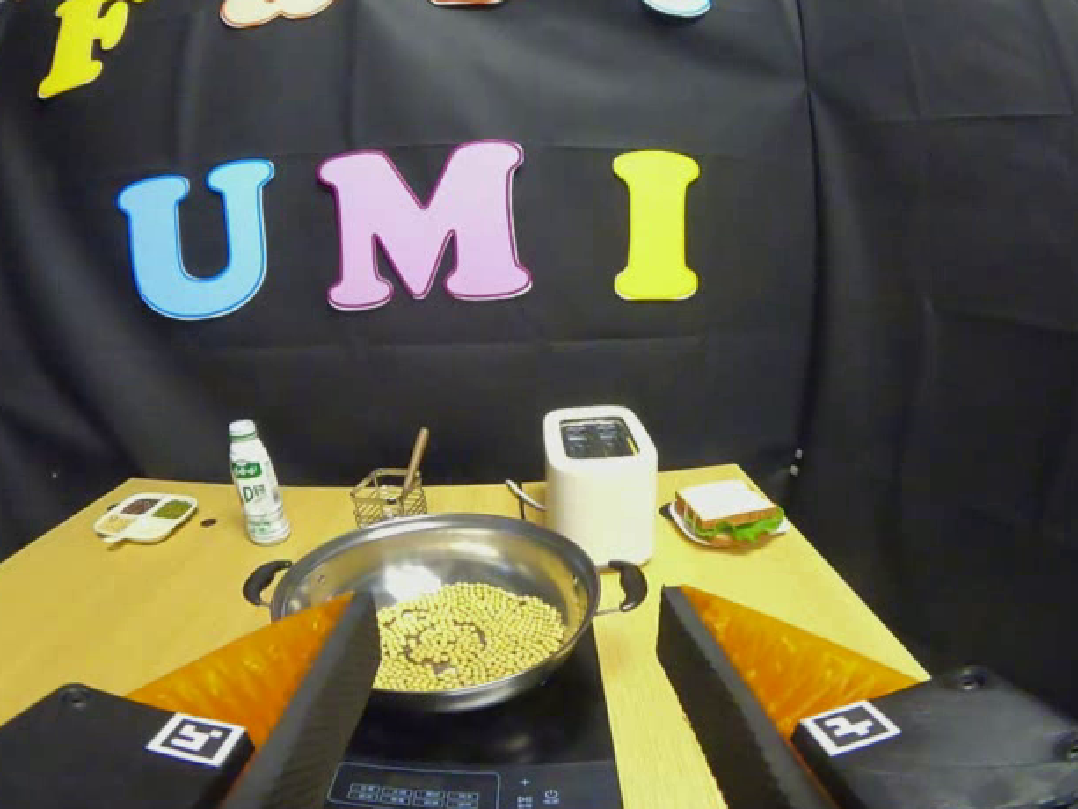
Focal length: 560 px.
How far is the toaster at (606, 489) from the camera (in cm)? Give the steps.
Physical size: about 13.1 cm
Opposite edges: (547, 491), (658, 488)
Size in pixels = sqrt((658 - 547)^2 + (491 - 488)^2) = 111 px
Depth = focal length * physical size / size in pixels = 560 * 13.1 / 111 = 66.1 cm
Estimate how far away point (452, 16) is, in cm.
95.8
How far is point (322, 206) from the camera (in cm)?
98.4
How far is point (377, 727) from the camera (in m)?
0.356
